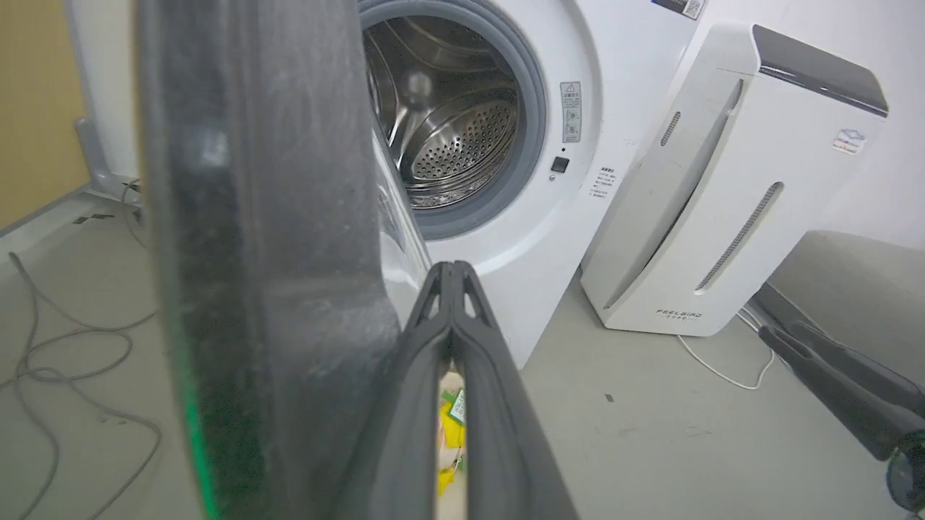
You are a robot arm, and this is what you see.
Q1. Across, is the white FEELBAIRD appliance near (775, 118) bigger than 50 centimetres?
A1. no

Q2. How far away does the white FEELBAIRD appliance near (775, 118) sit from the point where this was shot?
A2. 66.2 centimetres, roughly.

